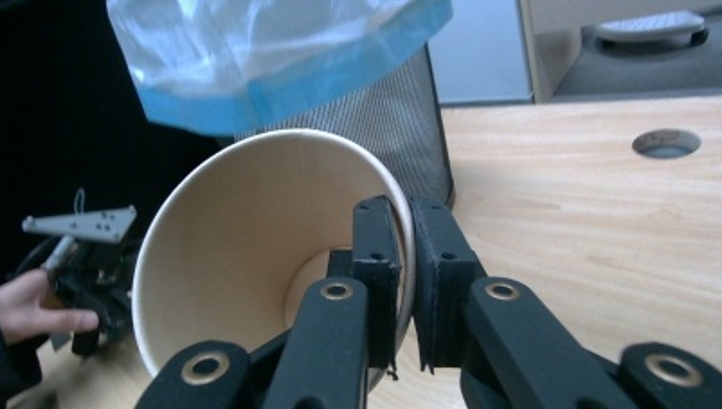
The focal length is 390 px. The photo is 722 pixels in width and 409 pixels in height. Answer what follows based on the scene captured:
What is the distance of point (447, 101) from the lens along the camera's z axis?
5.942 feet

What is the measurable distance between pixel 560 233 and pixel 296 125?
230 millimetres

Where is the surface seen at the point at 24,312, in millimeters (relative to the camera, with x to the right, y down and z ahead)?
(-300, 96, 350)

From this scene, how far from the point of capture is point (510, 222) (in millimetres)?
352

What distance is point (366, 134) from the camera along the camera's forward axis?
0.305m

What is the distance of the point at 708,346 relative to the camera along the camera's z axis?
22.0 cm

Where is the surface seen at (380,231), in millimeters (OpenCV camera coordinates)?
(4, 6, 89)

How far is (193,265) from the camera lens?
0.160 metres

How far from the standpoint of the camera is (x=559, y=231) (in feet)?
1.062

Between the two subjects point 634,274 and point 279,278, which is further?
point 634,274

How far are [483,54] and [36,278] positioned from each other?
1.591 m

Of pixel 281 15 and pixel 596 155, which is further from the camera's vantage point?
pixel 596 155

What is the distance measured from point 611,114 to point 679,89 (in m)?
1.300

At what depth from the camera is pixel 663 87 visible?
1.397 metres

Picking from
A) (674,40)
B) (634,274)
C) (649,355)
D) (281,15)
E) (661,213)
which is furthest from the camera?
(674,40)

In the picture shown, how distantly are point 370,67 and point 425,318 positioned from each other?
0.191 m

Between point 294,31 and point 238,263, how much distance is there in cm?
13.2

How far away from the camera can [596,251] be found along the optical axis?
295mm

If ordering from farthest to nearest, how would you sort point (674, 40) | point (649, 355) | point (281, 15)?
1. point (674, 40)
2. point (281, 15)
3. point (649, 355)

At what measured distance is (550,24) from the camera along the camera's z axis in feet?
4.501

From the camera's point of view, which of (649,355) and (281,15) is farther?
(281,15)

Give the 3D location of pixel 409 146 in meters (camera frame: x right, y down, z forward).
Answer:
(0.041, -0.049, 0.331)

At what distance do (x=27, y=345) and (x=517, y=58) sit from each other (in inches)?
63.63
